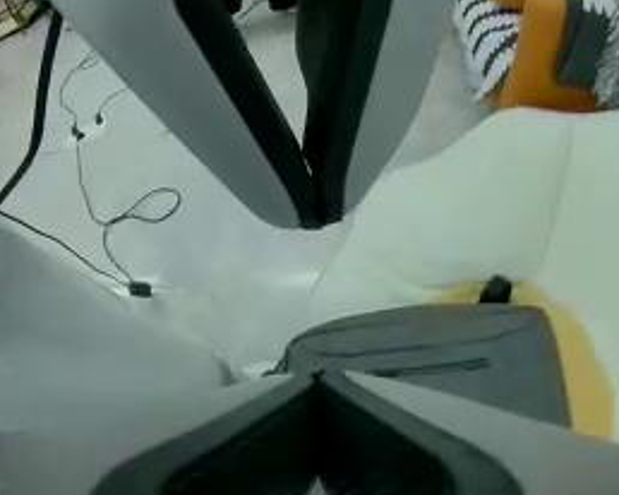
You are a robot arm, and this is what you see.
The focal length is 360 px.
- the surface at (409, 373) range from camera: 46.7 cm.
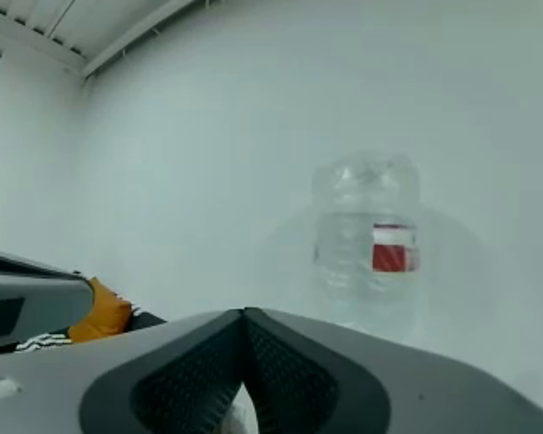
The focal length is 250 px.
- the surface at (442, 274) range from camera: 67.4 cm.
